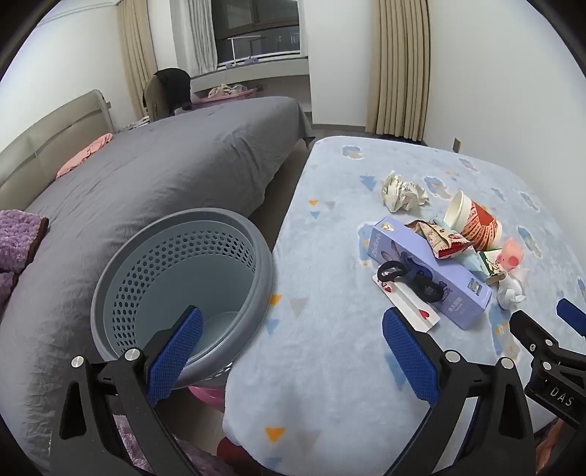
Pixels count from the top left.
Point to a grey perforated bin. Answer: (176,271)
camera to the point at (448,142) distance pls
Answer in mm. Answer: 1133
